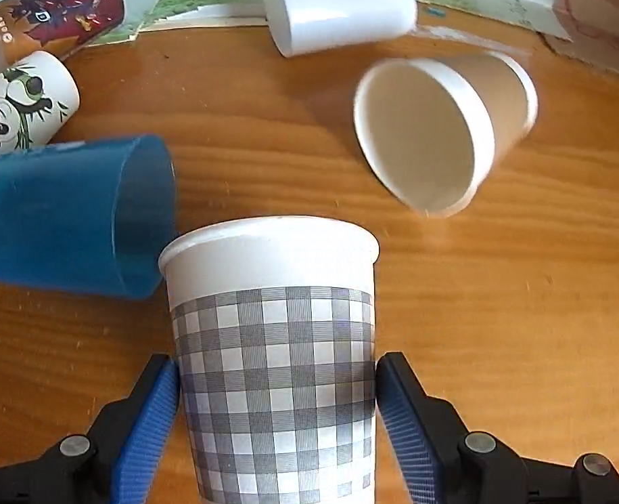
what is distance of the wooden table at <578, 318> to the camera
17.9 cm

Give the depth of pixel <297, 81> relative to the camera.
24.6 cm

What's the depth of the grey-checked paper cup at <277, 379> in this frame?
9.7 cm

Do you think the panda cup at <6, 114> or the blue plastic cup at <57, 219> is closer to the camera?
The blue plastic cup

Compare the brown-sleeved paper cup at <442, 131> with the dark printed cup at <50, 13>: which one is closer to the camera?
The brown-sleeved paper cup

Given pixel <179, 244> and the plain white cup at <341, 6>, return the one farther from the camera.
The plain white cup at <341, 6>

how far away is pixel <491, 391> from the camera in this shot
16.4 cm

